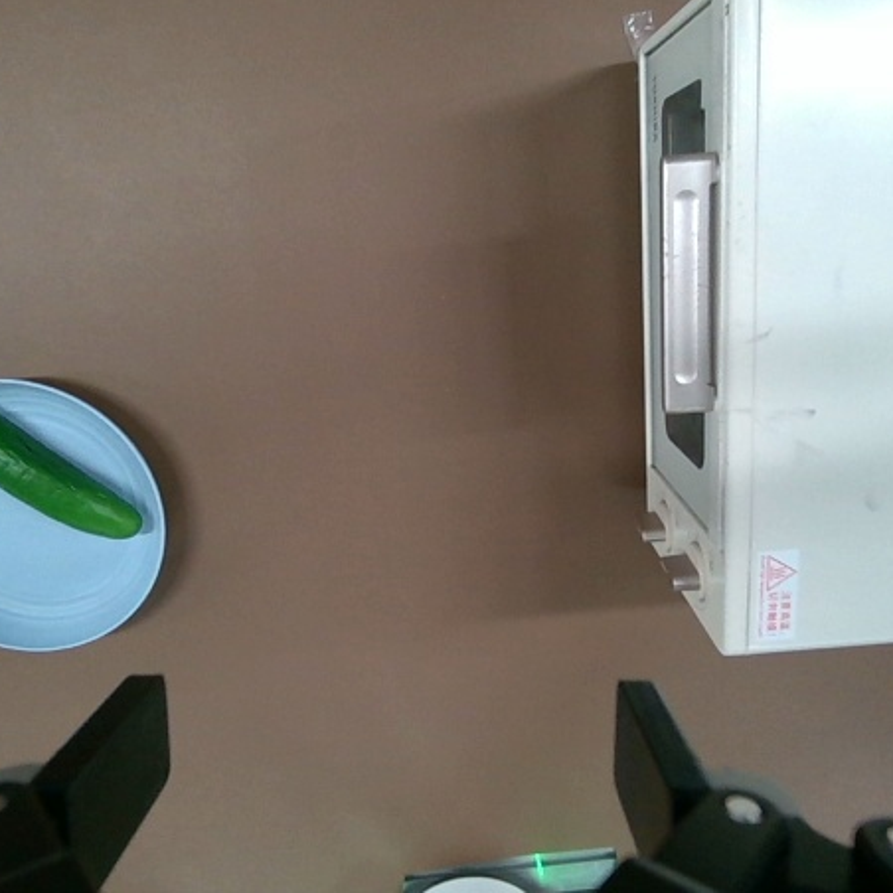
which direction should the robot hand go, and how much, to face the long silver bar handle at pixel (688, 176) straight on
Answer in a sentence.
Answer: That's 12.6 cm right and 14.5 cm up.
Determine if the end effector, advanced 20 cm along its pointing direction, would still be short of the long silver bar handle. Answer yes or no.
Answer: yes
